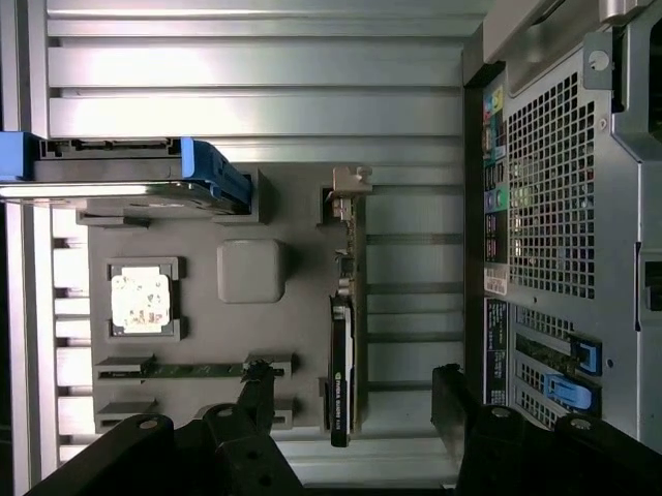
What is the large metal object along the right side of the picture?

a computer case

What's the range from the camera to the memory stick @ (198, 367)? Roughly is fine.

It's about 0.31 m away.

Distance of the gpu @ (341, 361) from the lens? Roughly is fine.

The camera is 0.25 m from the gpu @ (341, 361).

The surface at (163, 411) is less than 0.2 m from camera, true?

no

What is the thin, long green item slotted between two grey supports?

a memory stick

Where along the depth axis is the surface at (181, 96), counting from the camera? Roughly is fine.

Looks like 0.32 m.

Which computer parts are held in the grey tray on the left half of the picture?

hard drive, processor, memory stick, graphics card

